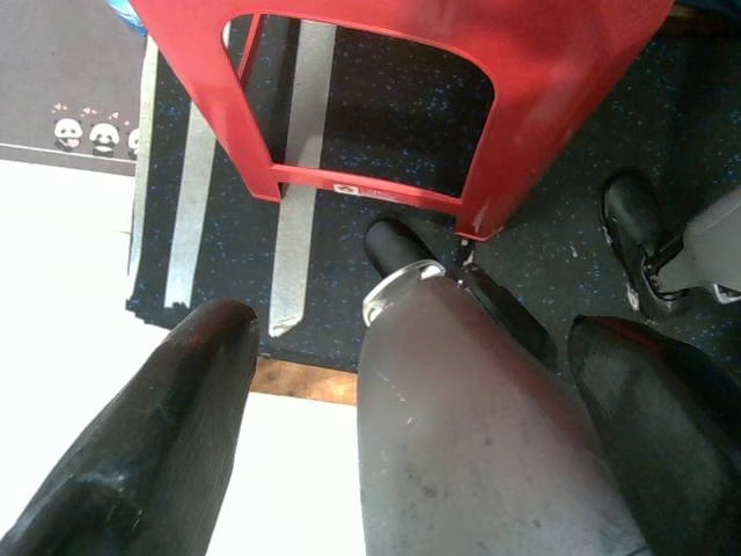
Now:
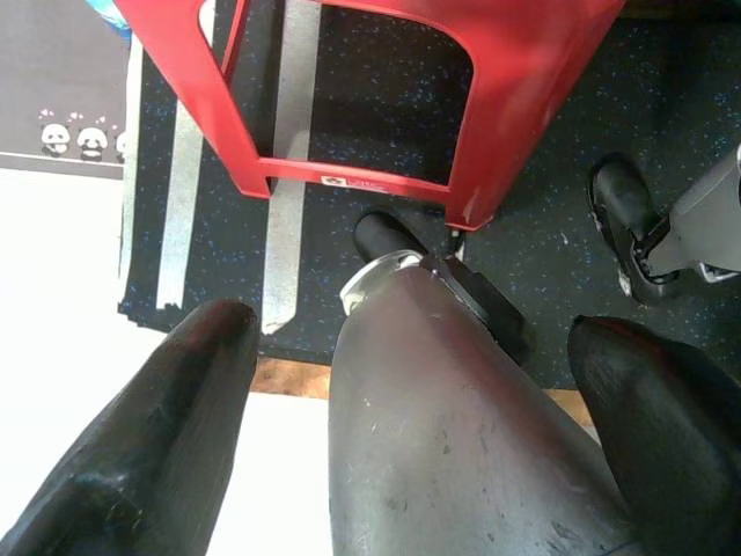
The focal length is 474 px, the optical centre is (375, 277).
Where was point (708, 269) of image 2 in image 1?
[721, 290]
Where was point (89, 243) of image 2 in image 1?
[98, 239]
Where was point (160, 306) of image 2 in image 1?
[168, 304]
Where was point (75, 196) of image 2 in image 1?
[86, 191]
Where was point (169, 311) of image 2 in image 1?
[177, 309]
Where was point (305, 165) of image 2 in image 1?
[317, 172]
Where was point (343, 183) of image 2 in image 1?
[355, 191]
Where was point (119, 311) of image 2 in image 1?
[127, 307]
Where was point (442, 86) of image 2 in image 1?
[457, 95]
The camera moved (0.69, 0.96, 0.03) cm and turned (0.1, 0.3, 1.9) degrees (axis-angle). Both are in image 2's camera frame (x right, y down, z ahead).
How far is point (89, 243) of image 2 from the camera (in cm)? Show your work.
Match in image 1: (98, 239)
Lens distortion: small
Corrected for the turn = (98, 239) rotated by (-0.1, -0.3, -1.9) degrees = (94, 249)
Parallax in y = 249 - 243 = 6 px, too small to triangulate
Estimated depth ≈ 76.9 cm
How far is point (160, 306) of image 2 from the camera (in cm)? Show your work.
Match in image 1: (168, 304)
Lens distortion: small
Corrected for the turn = (168, 304) rotated by (-0.1, -0.3, -1.9) degrees = (166, 312)
Parallax in x = 166 - 160 = 6 px, too small to triangulate
Estimated depth ≈ 64.1 cm
